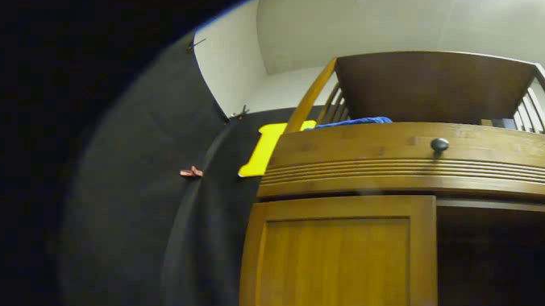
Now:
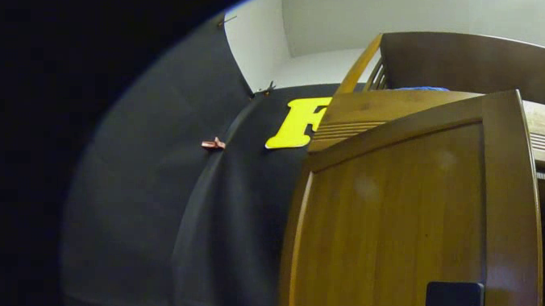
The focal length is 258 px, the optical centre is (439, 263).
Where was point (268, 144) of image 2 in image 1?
[240, 172]
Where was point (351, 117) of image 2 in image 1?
[293, 159]
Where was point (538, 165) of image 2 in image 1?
[464, 193]
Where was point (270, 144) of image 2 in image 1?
[243, 172]
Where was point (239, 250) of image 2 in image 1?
[219, 275]
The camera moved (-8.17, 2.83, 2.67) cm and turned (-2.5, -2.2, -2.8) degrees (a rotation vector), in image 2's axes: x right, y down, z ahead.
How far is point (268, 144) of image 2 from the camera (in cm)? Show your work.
Match in image 1: (240, 172)
Lens distortion: too large to triangulate
Depth ≈ 70.5 cm
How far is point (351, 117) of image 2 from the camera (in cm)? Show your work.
Match in image 1: (293, 159)
Lens distortion: too large to triangulate
Depth ≈ 30.4 cm
